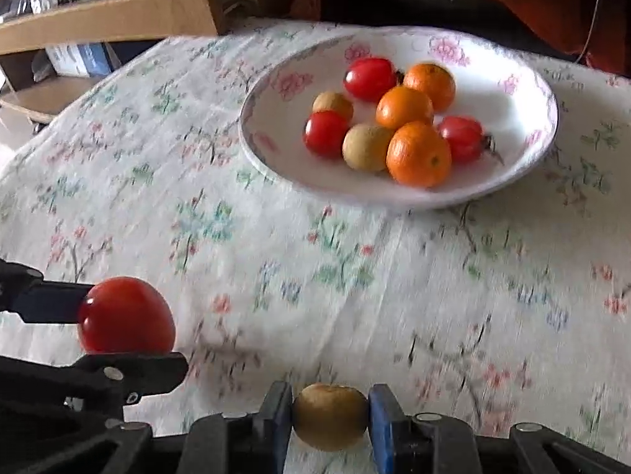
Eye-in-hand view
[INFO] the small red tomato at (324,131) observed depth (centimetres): 24
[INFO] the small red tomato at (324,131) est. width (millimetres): 22
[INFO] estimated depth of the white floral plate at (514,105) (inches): 10
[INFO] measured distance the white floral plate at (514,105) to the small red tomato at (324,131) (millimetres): 118
